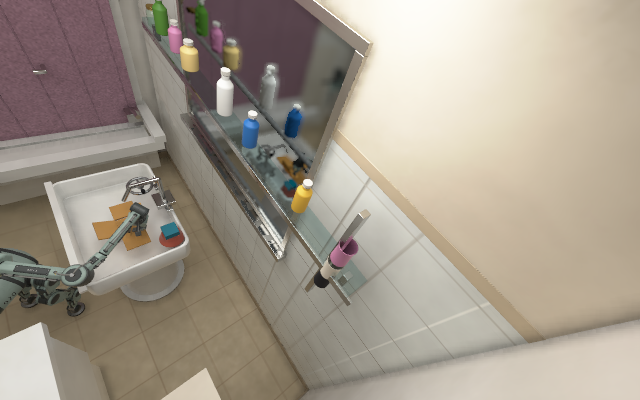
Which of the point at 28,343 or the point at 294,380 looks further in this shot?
the point at 294,380

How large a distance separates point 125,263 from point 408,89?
1.596 m

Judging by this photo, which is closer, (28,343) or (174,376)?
(28,343)

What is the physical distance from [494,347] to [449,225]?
0.313m

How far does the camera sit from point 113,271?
1350mm

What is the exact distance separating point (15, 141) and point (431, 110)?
2665 millimetres

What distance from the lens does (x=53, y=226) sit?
206.8 centimetres

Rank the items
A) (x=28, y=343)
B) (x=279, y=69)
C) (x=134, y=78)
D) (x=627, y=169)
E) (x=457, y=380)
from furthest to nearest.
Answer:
1. (x=134, y=78)
2. (x=28, y=343)
3. (x=279, y=69)
4. (x=457, y=380)
5. (x=627, y=169)

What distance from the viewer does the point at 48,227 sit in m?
2.053

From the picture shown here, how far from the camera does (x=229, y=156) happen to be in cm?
144.9

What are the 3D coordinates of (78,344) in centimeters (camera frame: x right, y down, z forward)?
(-157.8, 94.4, 169.3)

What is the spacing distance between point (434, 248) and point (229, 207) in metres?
1.465

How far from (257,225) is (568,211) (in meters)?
1.212

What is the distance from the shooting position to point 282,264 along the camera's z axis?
1422 mm

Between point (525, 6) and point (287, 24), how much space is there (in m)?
0.587

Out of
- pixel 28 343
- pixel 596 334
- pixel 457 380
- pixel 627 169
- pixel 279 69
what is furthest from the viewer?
pixel 28 343

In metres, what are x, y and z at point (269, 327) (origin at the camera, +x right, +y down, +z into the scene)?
(-0.402, 1.016, 2.065)

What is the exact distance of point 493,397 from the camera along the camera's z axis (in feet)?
1.578

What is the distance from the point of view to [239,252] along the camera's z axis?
199.3 centimetres

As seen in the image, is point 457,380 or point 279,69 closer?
point 457,380

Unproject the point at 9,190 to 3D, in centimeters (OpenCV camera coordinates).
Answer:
(-235.2, -7.2, 196.3)

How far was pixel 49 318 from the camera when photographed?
1728 millimetres

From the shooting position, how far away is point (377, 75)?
1.952 feet
